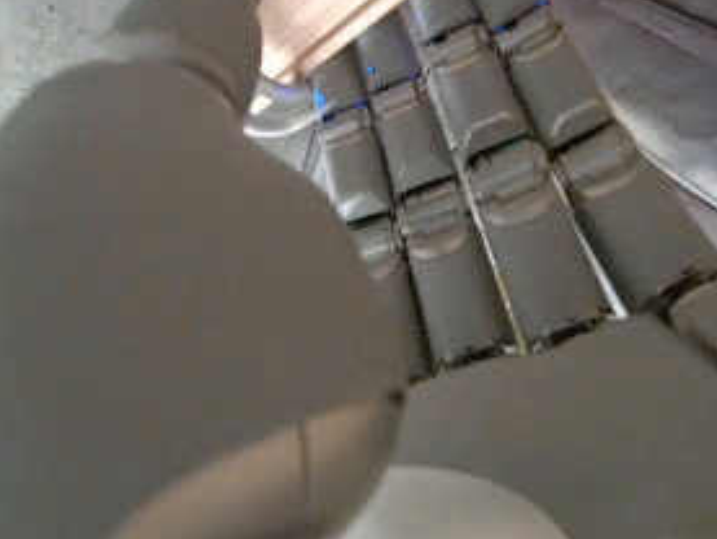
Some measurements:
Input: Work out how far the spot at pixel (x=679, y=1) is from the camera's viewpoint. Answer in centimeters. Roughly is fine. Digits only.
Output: 53
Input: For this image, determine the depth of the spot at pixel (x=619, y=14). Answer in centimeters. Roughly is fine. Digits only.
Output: 58
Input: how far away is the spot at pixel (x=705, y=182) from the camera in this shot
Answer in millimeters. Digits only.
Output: 490
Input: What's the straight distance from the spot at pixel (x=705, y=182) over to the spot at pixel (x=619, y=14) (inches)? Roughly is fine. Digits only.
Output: 8
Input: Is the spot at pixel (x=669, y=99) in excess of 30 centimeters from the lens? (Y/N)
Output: Y
